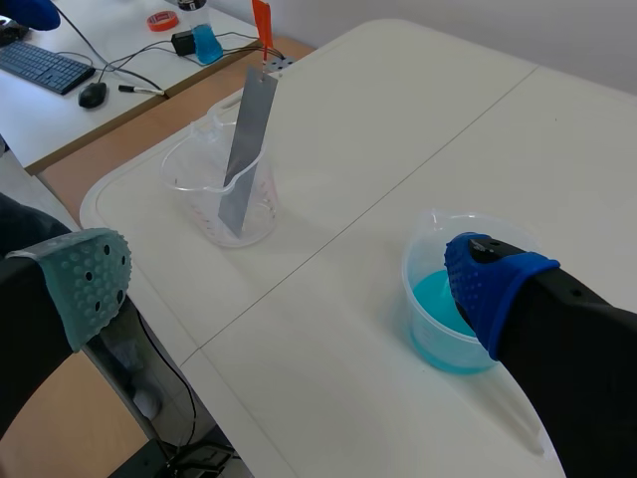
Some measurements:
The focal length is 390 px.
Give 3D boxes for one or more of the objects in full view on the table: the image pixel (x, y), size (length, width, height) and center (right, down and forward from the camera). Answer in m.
1. clear plastic beaker: [240, 212]; [0.103, 0.079, 0.091]; [-0.087, -0.047, 0.359] m

